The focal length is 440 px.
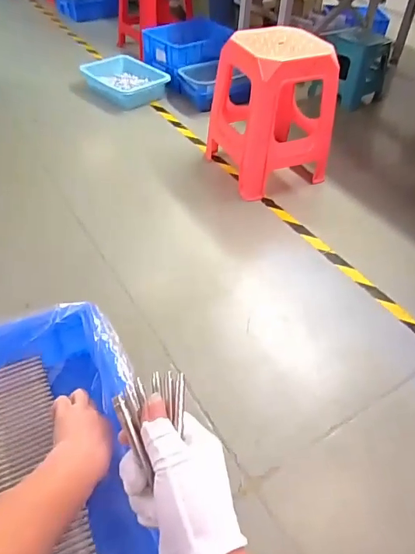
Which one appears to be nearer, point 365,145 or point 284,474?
point 284,474

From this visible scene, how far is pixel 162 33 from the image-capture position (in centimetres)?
205.5

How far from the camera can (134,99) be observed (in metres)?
1.869

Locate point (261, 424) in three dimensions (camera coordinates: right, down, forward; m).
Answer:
(0.122, 0.331, 0.982)

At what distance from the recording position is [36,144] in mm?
2150

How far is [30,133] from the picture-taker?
2133 millimetres

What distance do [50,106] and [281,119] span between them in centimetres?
119.9

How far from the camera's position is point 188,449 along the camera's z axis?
32.0cm

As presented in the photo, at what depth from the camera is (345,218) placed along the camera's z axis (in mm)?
1537

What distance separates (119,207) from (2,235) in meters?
0.863

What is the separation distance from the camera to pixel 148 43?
6.711 ft

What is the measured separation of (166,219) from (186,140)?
53.5cm

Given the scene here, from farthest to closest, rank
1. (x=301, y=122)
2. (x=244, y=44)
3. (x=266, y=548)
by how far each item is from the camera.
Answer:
(x=301, y=122) > (x=244, y=44) > (x=266, y=548)

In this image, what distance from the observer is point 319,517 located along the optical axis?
2.747 feet

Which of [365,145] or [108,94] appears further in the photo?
[365,145]

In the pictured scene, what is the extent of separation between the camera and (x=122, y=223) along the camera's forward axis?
1.424 metres

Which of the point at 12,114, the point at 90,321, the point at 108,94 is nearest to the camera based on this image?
the point at 90,321

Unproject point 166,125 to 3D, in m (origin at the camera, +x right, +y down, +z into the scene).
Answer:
(-0.173, -0.639, 1.846)

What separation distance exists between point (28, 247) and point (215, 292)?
1210mm

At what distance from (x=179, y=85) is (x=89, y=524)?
6.000 feet

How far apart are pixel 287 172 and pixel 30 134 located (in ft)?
4.339

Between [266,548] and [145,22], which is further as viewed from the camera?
[145,22]

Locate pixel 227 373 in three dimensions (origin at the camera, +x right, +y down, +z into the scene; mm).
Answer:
(49, 238, 1071)
